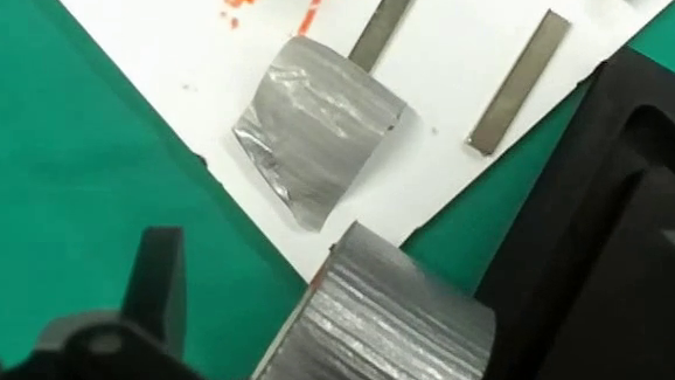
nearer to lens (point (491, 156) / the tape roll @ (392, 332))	tape roll @ (392, 332)
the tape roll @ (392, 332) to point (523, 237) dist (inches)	3.7
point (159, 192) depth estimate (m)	0.320
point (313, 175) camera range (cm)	31.1
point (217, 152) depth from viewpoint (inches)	12.5
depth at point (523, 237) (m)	0.307
